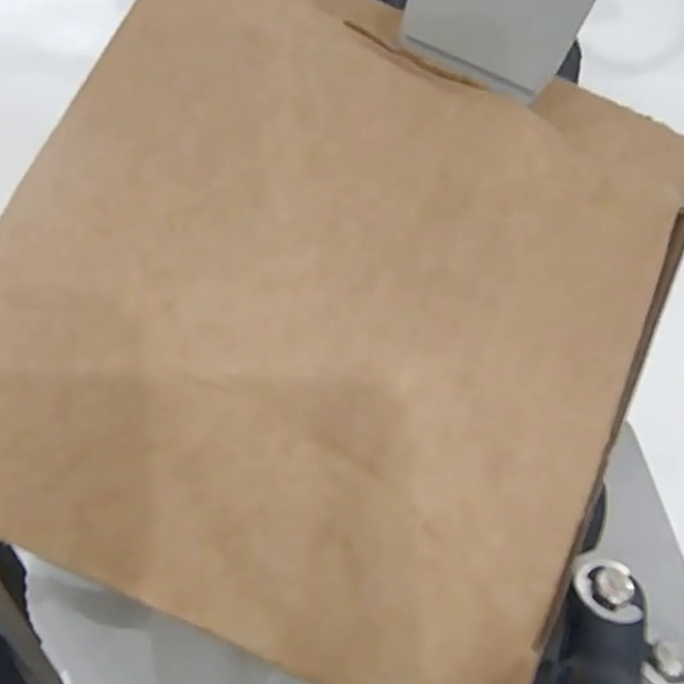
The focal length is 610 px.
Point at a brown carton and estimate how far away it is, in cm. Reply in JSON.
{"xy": [295, 347], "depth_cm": 7.5}
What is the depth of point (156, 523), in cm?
6.9
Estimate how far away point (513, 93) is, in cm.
8.7
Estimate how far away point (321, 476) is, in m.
0.072
